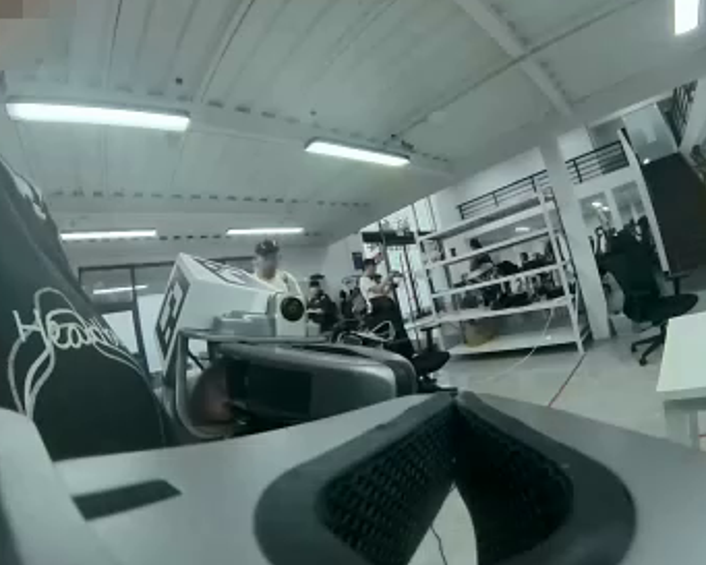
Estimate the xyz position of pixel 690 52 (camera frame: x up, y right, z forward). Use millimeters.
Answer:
(2069, 2858, 1210)

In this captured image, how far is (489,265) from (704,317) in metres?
2.865

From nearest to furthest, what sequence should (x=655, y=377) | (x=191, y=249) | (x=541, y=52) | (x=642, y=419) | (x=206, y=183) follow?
(x=642, y=419), (x=655, y=377), (x=541, y=52), (x=206, y=183), (x=191, y=249)

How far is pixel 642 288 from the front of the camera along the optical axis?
5.504 feet

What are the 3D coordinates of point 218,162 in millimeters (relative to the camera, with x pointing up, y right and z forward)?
(1047, -1286, 2835)

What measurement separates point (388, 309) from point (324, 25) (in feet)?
7.171

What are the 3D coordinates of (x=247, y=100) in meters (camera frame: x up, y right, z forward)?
(1.220, -0.808, 2.043)

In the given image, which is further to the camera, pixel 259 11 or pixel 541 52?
pixel 541 52

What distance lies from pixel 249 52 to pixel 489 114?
2.188 m

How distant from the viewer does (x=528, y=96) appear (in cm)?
221.6

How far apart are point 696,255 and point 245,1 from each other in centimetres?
599.0

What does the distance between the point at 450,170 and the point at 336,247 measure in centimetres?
232.0

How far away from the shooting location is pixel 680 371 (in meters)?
0.404

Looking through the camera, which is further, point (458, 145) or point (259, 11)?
point (458, 145)

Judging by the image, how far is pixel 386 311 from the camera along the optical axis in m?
2.782

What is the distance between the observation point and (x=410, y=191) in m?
4.054

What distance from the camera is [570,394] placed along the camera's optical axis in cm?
177.0

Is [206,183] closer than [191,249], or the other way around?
[206,183]

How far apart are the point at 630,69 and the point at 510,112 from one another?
130.1cm

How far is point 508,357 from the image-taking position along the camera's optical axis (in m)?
3.050

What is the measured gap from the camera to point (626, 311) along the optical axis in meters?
1.765

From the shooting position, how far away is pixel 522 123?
274.5cm

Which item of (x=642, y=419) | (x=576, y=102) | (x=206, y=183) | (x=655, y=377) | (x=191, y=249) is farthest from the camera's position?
(x=191, y=249)
